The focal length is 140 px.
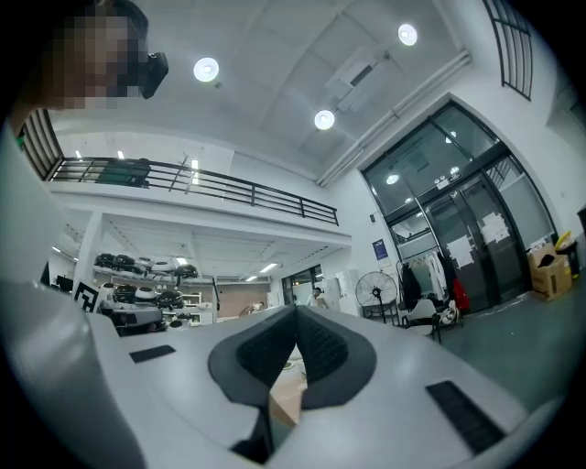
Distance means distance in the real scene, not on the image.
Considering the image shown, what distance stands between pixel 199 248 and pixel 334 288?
4.005 meters

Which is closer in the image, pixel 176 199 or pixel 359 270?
pixel 176 199

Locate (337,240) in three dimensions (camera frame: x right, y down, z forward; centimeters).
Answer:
(113.8, 10.6, 369.2)

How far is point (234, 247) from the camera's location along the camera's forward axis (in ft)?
11.942

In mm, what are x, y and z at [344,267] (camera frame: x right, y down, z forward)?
(1525, 949, 4126)

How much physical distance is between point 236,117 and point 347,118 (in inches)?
139.28

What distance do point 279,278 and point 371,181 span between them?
575.2 centimetres

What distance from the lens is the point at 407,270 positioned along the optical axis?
100.63 inches

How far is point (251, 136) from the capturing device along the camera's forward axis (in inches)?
149.00

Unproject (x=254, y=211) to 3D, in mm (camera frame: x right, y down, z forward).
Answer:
(-792, -483, 2542)

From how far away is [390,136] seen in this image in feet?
10.165

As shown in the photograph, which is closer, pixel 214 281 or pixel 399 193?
pixel 214 281

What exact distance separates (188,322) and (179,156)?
473.3 cm

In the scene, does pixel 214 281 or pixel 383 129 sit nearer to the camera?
pixel 214 281

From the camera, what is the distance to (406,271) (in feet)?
8.335

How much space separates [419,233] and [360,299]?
2.210 metres

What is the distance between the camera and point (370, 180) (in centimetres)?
411.3

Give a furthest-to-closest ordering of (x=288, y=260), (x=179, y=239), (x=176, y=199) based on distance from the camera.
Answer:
(x=288, y=260)
(x=179, y=239)
(x=176, y=199)

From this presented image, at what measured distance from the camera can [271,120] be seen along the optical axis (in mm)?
3717

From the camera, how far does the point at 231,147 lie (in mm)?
3442

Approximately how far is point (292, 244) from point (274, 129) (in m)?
3.926

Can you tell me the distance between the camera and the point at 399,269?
2.771 meters

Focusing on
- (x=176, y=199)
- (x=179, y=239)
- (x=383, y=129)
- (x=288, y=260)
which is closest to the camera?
(x=176, y=199)
